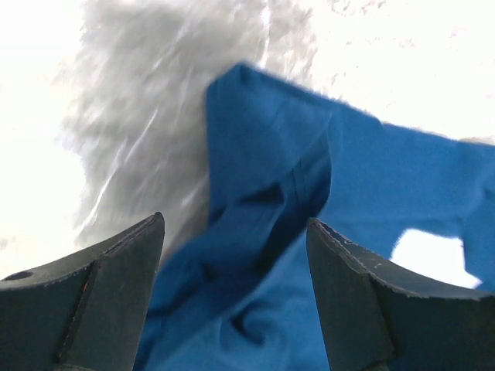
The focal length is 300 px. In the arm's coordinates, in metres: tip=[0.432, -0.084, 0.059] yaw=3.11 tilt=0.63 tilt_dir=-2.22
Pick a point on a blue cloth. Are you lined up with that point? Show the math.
Blue cloth: pixel (296, 156)
Spot straight below the gripper: (216, 199)
Offset right in the picture ~ 0.041 m
Offset up in the picture ~ 0.026 m
Picture right, in the arm's axes = (cos(yaw), sin(yaw)) = (cos(3.11), sin(3.11)) = (-1.000, 0.032)
Picture up, in the arm's axes = (-sin(yaw), cos(yaw)) = (-0.032, -1.000)
Move = offset right * picture right + offset up * picture up = 0.041 * (-1.000, 0.032) + 0.026 * (-0.032, -1.000) = (-0.042, -0.025) m
New position = tip + move = (0.432, -0.084) + (-0.042, -0.025) = (0.390, -0.109) m
Distance to move = sqrt((-0.042)**2 + (-0.025)**2) = 0.049 m
Lined up (within 0.02 m)? 0.049 >= 0.02, so no
